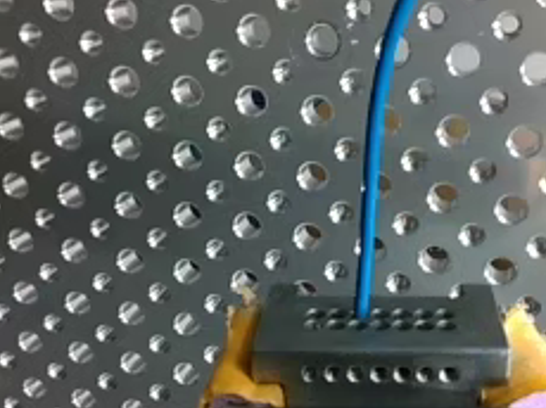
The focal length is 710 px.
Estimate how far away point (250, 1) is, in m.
0.20
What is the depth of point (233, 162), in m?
0.22
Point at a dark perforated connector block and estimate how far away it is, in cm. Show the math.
Location: (416, 357)
Edges: (255, 346), (506, 346)
Apparent size = 506 − 255 = 251 px
Actual size ≈ 4.1 cm
Distance = focal length × actual size ÷ apparent size = 710 × 4.1 ÷ 251 = 11.6 cm
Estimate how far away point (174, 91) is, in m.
0.21
